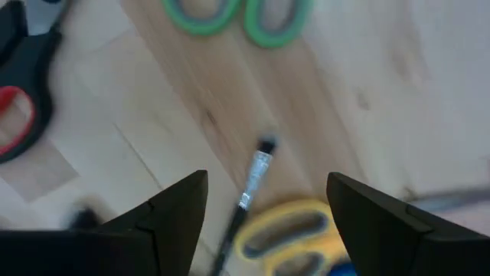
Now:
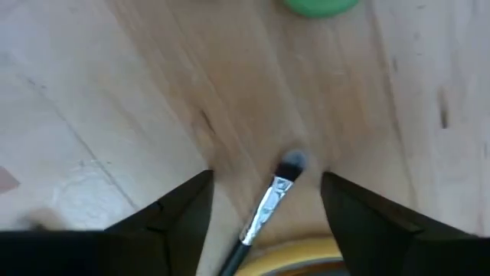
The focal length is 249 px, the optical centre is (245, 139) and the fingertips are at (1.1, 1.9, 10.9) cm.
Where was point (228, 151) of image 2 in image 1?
[226, 139]
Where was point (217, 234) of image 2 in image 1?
[221, 205]
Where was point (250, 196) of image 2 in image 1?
[243, 170]
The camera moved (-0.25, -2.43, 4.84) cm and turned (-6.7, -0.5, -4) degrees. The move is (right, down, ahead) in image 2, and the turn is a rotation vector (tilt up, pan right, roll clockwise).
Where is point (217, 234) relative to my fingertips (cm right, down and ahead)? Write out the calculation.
In image 1: (221, 205)
Lens distortion: small
With the camera's turn undone = (221, 205) rotated by (6.7, 0.5, 4) degrees = (220, 173)
Disparity in y = 173 - 234 = -61 px
Pixels from centre = 173 - 139 = 34 px
Depth = (focal length * move down - pixels from centre * move ahead) / disparity = (249 * (-2.43) - 34 * 4.84) / (-61) = (-605.07 - 164.56) / (-61) = -769.63 / (-61) = 12.6 cm
Right of the camera = (x - centre x) * depth / focal length = (217 - 245) * 12.6 / 249 = -1.4 cm
Down from the camera = (y - centre y) * depth / focal length = (234 - 139) * 12.6 / 249 = 4.8 cm
Offset = (right, down, depth) - fingertips = (-1.4, 4.8, 12.6) - (1.1, 1.9, 10.9) = (-2.5, 2.9, 1.7) cm
Between the fingers? no
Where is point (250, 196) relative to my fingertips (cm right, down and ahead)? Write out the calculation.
In image 1: (243, 170)
Lens distortion: small
With the camera's turn undone = (243, 170) rotated by (6.7, 0.5, 4) degrees = (244, 141)
Disparity in y = 141 - 196 = -55 px
Pixels from centre = 141 - 139 = 2 px
Depth = (focal length * move down - pixels from centre * move ahead) / disparity = (249 * (-2.43) - 2 * 4.84) / (-55) = (-605.07 - 9.68) / (-55) = -614.75 / (-55) = 11.2 cm
Right of the camera = (x - centre x) * depth / focal length = (250 - 245) * 11.2 / 249 = 0.2 cm
Down from the camera = (y - centre y) * depth / focal length = (196 - 139) * 11.2 / 249 = 2.6 cm
Offset = (right, down, depth) - fingertips = (0.2, 2.6, 11.2) - (1.1, 1.9, 10.9) = (-0.9, 0.7, 0.3) cm
Between the fingers? yes
